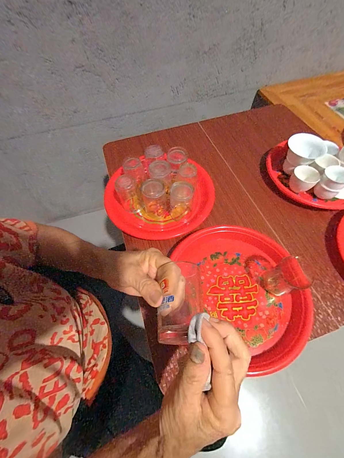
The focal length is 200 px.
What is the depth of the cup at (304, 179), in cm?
46.9
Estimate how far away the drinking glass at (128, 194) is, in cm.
44.8
